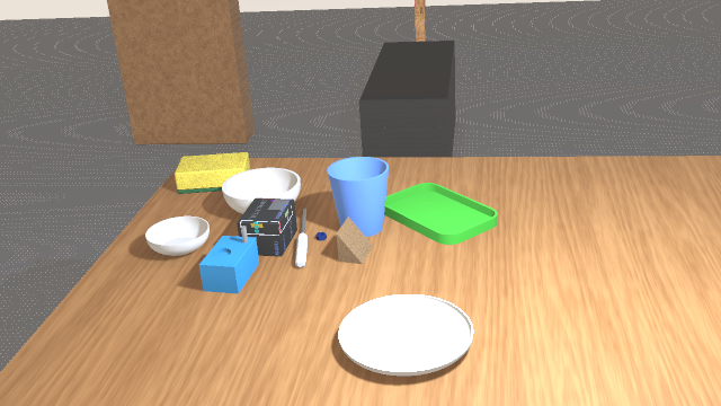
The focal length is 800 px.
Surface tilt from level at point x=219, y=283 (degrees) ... 90°
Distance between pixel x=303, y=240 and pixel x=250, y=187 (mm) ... 196 millimetres
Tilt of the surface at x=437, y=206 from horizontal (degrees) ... 0°
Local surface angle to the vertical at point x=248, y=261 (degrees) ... 0°
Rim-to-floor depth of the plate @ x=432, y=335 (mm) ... 13 millimetres
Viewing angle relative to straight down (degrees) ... 65°
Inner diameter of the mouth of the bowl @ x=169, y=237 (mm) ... 83 millimetres
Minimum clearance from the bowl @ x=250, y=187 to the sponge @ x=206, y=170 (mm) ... 29 millimetres
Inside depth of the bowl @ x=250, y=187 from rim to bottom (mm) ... 40 millimetres
